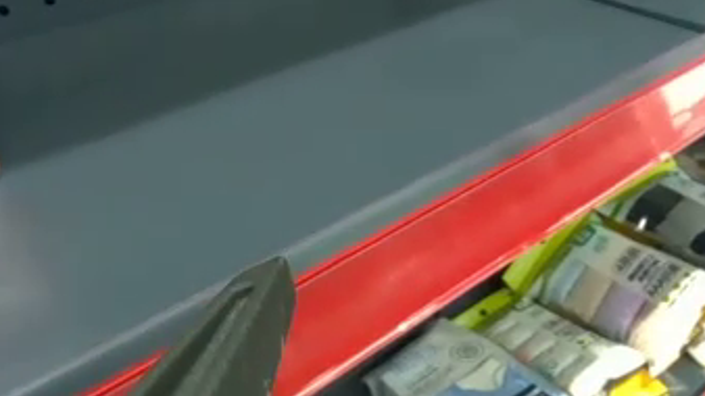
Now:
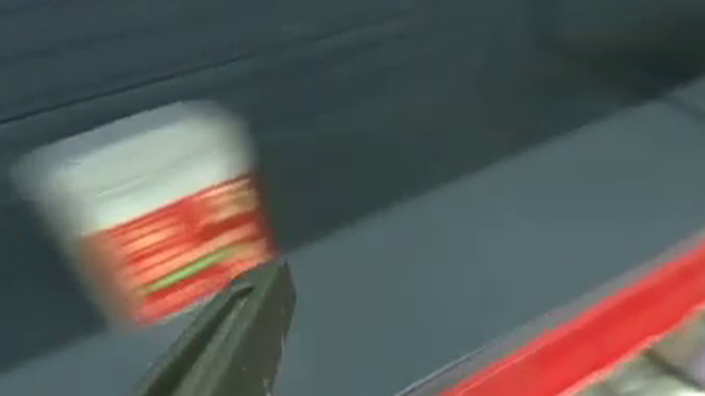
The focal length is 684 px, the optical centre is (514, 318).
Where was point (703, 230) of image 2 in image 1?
[594, 98]
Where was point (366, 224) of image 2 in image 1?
[156, 127]
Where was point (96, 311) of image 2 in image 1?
out of view
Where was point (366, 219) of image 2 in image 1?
[157, 122]
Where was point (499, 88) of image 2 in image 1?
out of view
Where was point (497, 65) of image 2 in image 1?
out of view
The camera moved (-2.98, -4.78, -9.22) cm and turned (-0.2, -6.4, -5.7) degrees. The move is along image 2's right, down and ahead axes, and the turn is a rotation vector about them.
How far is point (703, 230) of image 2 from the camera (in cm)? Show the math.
Same point in image 1: (594, 98)
Lens distortion: small
Corrected for the turn = (594, 98) rotated by (0.2, 6.4, 5.7) degrees = (695, 104)
Parallax in y = 104 - 230 = -126 px
Pixels from centre = 104 - 318 = -214 px
Depth = (focal length × move down - pixels from centre × move ahead) / parallax = (684 × (-4.78) - (-214) × (-9.22)) / (-126) = (-3269.52 - 1973.08) / (-126) = -5242.6 / (-126) = 41.6 cm
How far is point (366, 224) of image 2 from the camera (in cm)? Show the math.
Same point in image 1: (156, 127)
Lens distortion: small
Corrected for the turn = (156, 127) rotated by (0.2, 6.4, 5.7) degrees = (267, 104)
Parallax in y = 104 - 224 = -120 px
Pixels from centre = 104 - 318 = -214 px
Depth = (focal length × move down - pixels from centre × move ahead) / parallax = (684 × (-4.78) - (-214) × (-9.22)) / (-120) = (-3269.52 - 1973.08) / (-120) = -5242.6 / (-120) = 43.7 cm
